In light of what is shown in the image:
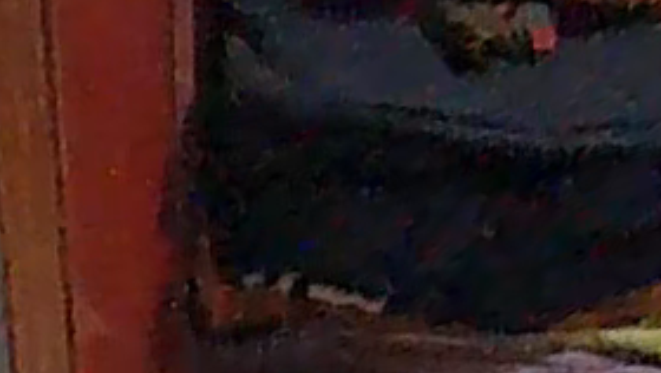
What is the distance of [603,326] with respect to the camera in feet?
3.03

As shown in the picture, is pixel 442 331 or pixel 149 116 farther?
pixel 442 331

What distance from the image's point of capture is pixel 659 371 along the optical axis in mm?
925

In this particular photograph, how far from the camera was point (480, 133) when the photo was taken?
0.92m

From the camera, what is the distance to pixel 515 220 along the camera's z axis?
3.040ft

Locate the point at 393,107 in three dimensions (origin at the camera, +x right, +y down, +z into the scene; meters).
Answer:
(0.043, -0.055, 0.933)

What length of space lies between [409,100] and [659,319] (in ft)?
0.74

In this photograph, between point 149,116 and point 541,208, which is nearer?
point 149,116

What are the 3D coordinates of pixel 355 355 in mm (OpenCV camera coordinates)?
(17, 116, 913)

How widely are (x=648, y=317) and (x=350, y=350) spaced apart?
0.663 ft

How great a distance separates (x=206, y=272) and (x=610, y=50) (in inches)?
12.19

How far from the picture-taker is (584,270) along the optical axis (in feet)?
3.02

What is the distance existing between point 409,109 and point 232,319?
190mm

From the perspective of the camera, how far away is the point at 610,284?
3.008ft

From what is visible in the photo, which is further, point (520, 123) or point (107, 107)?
point (520, 123)

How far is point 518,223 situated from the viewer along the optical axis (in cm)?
92.6

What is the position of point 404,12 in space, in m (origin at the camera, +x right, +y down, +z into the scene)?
(0.050, -0.118, 0.919)

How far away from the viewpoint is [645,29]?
91.1cm

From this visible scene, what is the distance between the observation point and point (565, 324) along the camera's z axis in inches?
36.68

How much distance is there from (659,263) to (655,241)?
0.050 feet

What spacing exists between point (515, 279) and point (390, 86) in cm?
16.0
